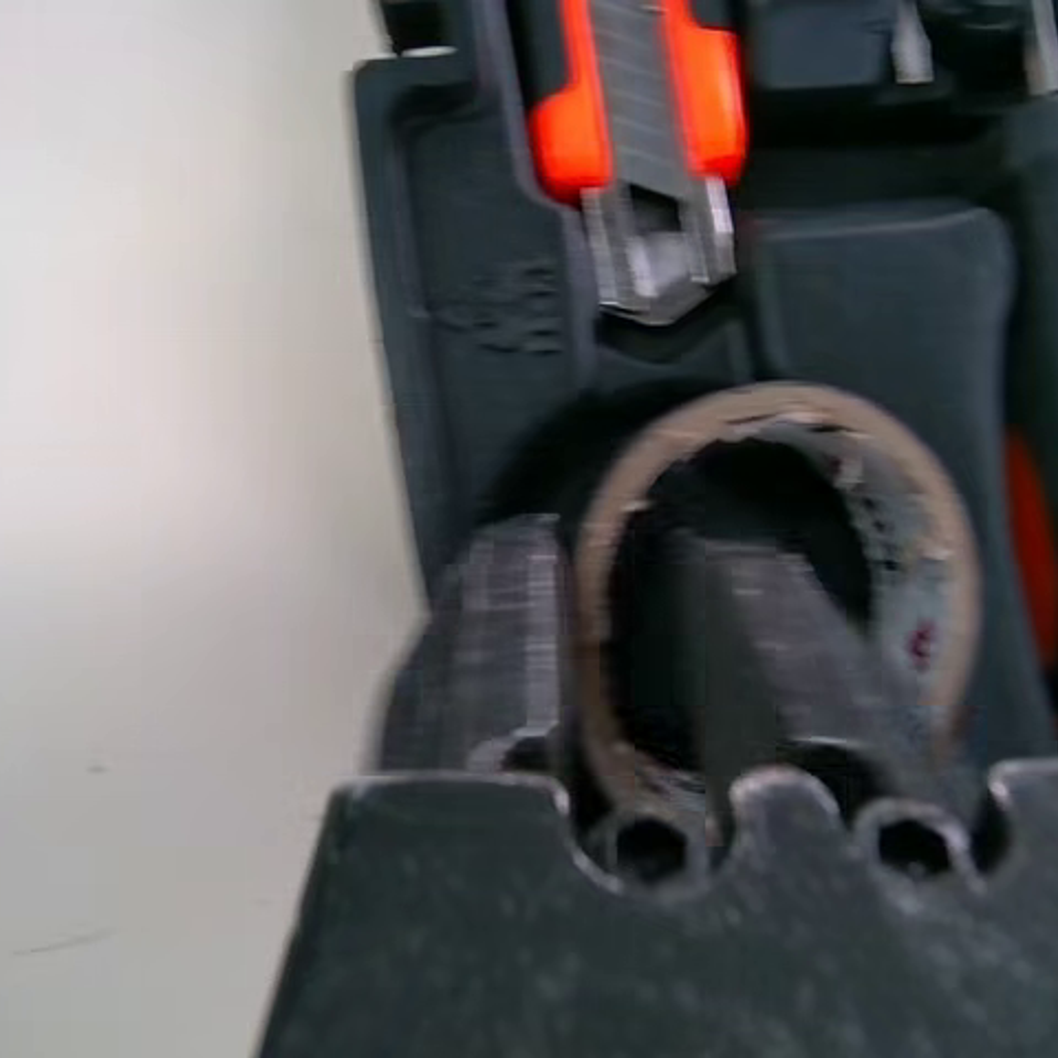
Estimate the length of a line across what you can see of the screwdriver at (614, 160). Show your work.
True span ≈ 2.6 cm
Edges: (536, 169), (747, 145)
Apparent span = √((747 - 536)² + (169 - 145)²) = 212 px
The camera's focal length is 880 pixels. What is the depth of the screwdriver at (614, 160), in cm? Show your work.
Distance from the camera = focal length · true span / apparent span = 880 · 2.6 / 212 = 10.8 cm
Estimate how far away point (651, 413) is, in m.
0.101
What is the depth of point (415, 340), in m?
0.097
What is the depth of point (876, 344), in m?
0.100
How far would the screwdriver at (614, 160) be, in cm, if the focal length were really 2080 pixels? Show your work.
Distance from the camera = focal length · true span / apparent span = 2080 · 2.6 / 212 = 25.5 cm
